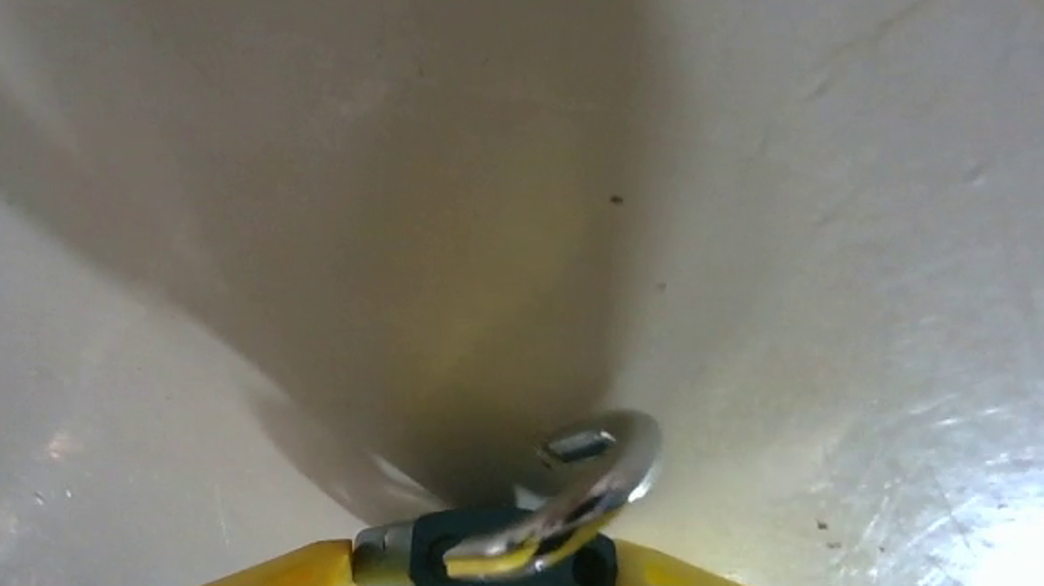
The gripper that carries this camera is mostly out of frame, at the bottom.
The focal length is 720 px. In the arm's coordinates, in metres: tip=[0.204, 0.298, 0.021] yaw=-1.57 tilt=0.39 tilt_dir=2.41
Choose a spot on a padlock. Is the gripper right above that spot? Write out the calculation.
Padlock: pixel (498, 559)
Going straight down, the gripper lands at: (492, 525)
Error right in the picture ≈ 0.004 m
Error up in the picture ≈ 0.017 m (measured parallel to the ground, though from here the point appears below the landing spot)
Picture right, in the arm's axes = (cos(yaw), sin(yaw)) = (cos(-1.57), sin(-1.57)) = (0.001, -1.000)
Picture up, in the arm's axes = (-sin(yaw), cos(yaw)) = (1.000, 0.001)
Move = error right * picture right + error up * picture up = 0.004 * (0.001, -1.000) + 0.017 * (1.000, 0.001) = (0.017, -0.004) m
New position = tip + move = (0.204, 0.298) + (0.017, -0.004) = (0.221, 0.294) m
Length of the move = sqrt(0.017^2 + (-0.004)^2) = 0.017 m
Lined up (within 0.02 m)? 0.017 < 0.02, so yes
